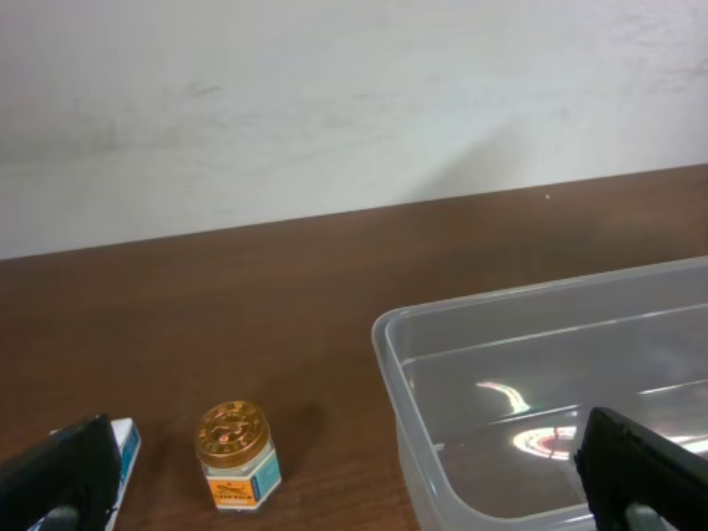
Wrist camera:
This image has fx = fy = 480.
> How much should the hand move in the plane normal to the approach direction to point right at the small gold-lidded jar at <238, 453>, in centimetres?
5.9 centimetres to the left and 12.3 centimetres down
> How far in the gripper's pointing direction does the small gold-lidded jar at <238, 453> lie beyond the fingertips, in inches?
4.2 inches
